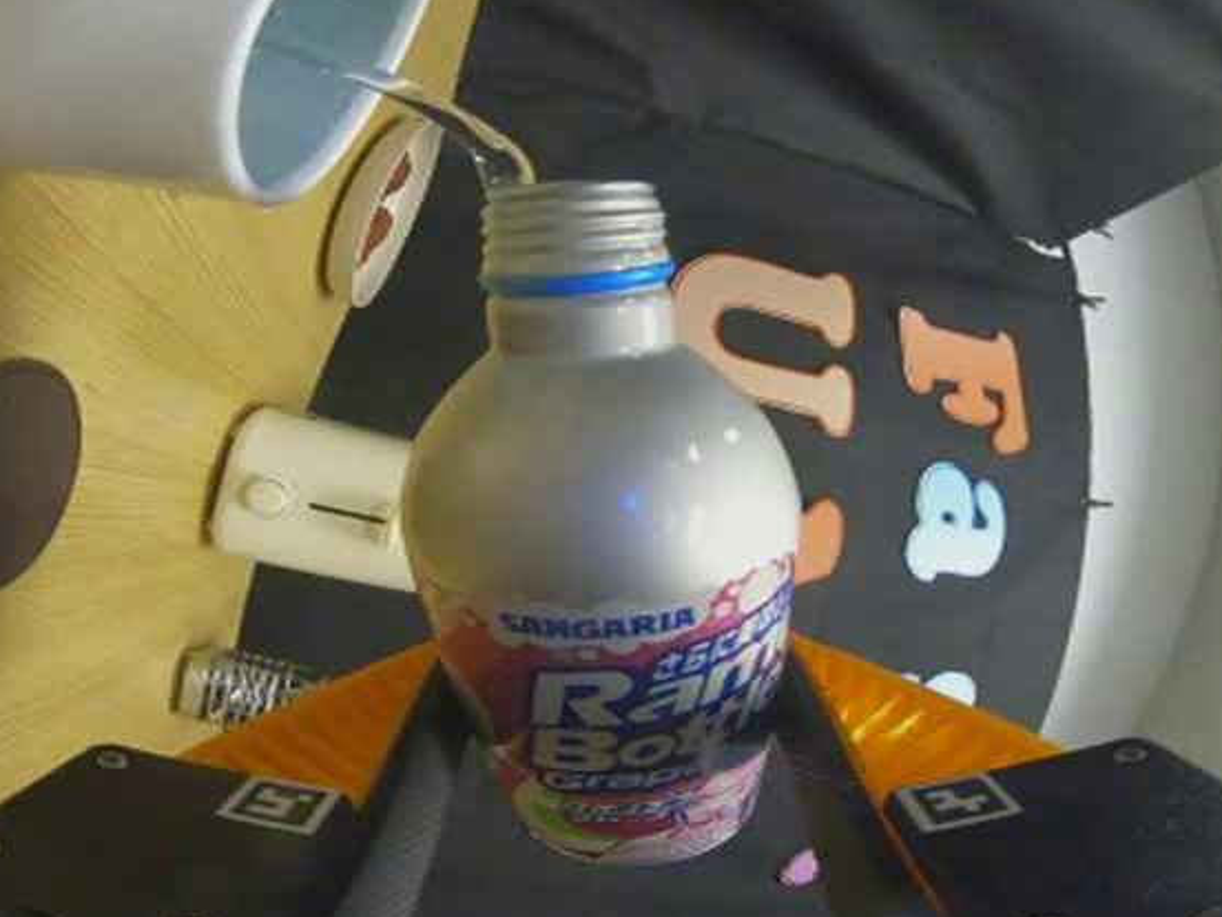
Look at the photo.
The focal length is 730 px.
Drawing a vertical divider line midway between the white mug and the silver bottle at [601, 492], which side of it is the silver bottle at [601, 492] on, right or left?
right

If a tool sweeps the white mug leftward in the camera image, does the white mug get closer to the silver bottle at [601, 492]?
no

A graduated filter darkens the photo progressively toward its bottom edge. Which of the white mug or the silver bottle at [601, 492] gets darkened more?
the silver bottle

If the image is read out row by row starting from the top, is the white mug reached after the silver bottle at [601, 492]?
no

